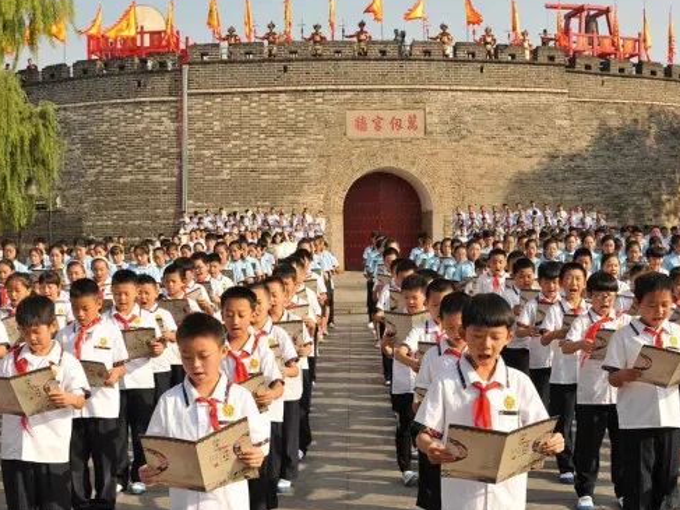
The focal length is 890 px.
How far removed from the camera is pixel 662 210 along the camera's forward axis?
27242mm

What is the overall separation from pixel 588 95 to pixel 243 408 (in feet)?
80.9

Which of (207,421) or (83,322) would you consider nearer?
(207,421)

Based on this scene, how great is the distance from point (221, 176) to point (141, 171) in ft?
7.93

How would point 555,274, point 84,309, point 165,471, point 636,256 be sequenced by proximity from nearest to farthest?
point 165,471 < point 84,309 < point 555,274 < point 636,256

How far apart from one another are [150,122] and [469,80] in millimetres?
9273

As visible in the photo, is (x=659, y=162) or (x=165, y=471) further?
(x=659, y=162)

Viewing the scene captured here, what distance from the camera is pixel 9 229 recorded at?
21.8 meters

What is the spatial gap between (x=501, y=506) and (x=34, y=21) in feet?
52.1

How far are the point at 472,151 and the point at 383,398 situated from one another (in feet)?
55.0

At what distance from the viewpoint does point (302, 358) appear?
6497mm

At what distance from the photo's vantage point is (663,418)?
193 inches

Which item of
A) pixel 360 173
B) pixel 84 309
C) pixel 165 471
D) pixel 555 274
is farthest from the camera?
pixel 360 173

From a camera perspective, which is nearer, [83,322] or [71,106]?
[83,322]

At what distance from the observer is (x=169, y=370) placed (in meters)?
7.21

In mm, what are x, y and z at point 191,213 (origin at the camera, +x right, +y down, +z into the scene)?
(-4164, -1179, 25049)

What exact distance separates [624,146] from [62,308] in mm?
22182

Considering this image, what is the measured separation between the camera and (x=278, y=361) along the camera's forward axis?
217 inches

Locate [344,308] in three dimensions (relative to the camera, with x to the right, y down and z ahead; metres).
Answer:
(0.09, 1.13, 18.86)

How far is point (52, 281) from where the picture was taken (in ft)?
25.3

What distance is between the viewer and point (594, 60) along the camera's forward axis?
1049 inches

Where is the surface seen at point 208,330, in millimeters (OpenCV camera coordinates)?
(-545, 313, 3699)

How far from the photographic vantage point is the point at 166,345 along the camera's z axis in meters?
6.68
